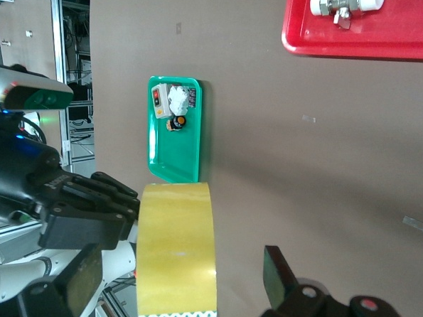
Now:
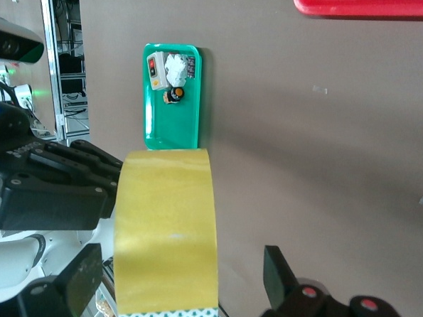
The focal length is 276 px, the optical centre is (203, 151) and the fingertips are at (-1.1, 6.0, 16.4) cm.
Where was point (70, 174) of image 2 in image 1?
[94, 202]
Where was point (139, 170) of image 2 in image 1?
[155, 201]
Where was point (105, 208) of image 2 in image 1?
[124, 231]
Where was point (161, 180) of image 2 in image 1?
[172, 209]
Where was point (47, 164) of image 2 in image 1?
[77, 194]
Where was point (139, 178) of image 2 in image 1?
[155, 207]
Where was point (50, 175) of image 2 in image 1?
[80, 204]
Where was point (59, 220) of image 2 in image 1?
[88, 241]
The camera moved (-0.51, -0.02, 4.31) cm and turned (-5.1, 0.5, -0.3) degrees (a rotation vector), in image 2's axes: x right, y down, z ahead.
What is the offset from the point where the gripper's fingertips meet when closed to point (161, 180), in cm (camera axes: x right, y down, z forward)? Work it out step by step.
Same point in image 1: (172, 209)
Lens distortion: small
With the camera's turn undone = (172, 209) rotated by (5.1, -0.5, 0.3) degrees = (170, 184)
Disparity in x = 170 - 161 = 9 px, too small to triangulate
Depth: about 16.9 cm
Right of the camera = (x - centre x) * depth / focal length = (161 - 203) * 16.9 / 276 = -2.6 cm
Down from the camera = (y - centre y) * depth / focal length = (180 - 151) * 16.9 / 276 = 1.8 cm
From the fingertips = (right, down, depth) - fingertips = (-2.6, 1.8, 16.9) - (-1.1, 6.0, 16.4) = (-1.5, -4.2, 0.5) cm
If I closed now, would that point be between the fingertips? no
